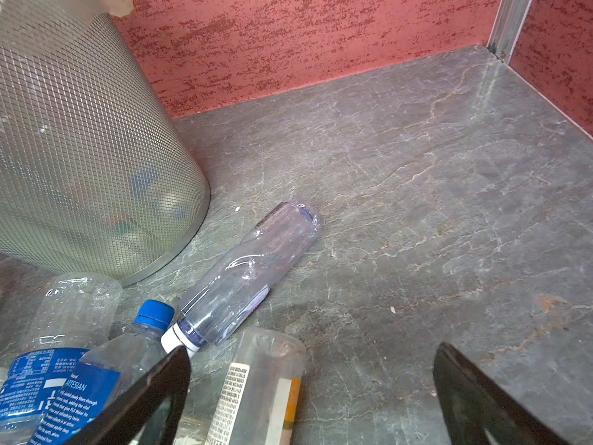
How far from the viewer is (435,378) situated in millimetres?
92

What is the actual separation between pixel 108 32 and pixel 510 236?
42.0 centimetres

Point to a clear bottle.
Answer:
(250,270)

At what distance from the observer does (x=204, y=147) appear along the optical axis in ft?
1.53

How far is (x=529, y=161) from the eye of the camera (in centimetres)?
28.4

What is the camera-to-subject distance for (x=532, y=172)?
0.28m

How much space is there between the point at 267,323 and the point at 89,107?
0.24 m

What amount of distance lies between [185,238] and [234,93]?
34.9cm

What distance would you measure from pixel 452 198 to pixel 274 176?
0.24m

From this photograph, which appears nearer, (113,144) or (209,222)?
(113,144)

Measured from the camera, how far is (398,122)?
37.8cm

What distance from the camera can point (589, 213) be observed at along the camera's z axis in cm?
23.6

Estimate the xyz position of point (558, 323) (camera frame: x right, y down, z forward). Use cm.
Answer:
(21.5, 7.8, 19.6)

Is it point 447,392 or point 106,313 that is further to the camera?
point 106,313

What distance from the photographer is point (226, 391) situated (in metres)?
0.18

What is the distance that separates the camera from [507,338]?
20.0cm

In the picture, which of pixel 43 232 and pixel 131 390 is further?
pixel 43 232

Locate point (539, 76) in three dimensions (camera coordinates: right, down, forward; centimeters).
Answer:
(42.1, -23.6, 40.6)
